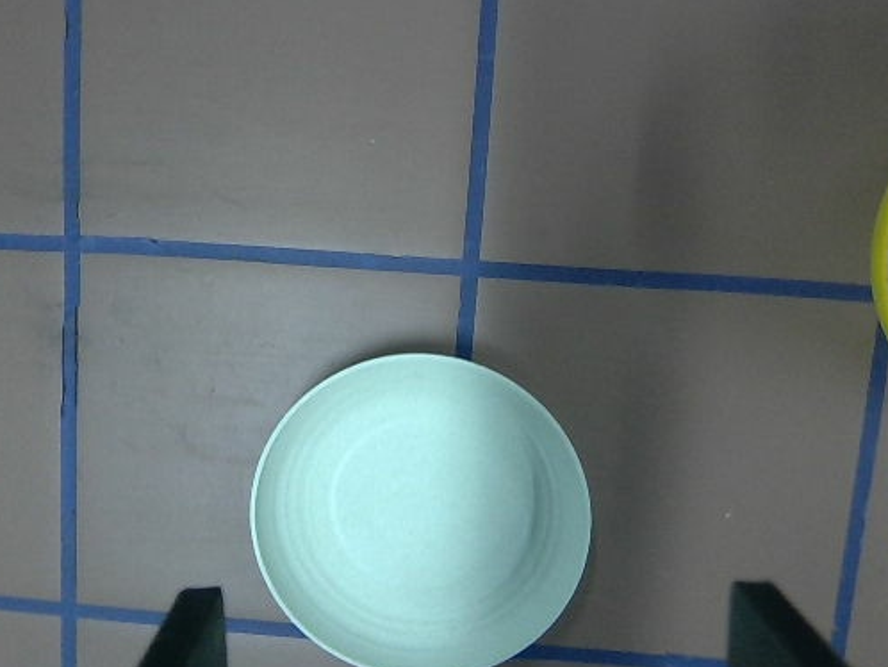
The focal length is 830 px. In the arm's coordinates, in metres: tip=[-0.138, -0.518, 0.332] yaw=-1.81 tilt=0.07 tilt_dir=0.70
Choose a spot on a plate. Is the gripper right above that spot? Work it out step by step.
Plate: pixel (425, 516)
Spot straight below the gripper: (465, 370)
Gap right in the picture ≈ -0.027 m
Gap up in the picture ≈ -0.093 m
Picture right, in the arm's axes = (cos(yaw), sin(yaw)) = (cos(-1.81), sin(-1.81)) = (-0.237, -0.972)
Picture up, in the arm's axes = (-sin(yaw), cos(yaw)) = (0.972, -0.237)
Move = gap right × picture right + gap up × picture up = -0.027 × (-0.237, -0.972) + (-0.093) × (0.972, -0.237) = (-0.084, 0.048) m
New position = tip + move = (-0.138, -0.518) + (-0.084, 0.048) = (-0.222, -0.470) m
Length of the move = √((-0.084)² + 0.048²) = 0.097 m
Lined up (within 0.02 m)? 0.097 ≥ 0.02, so no
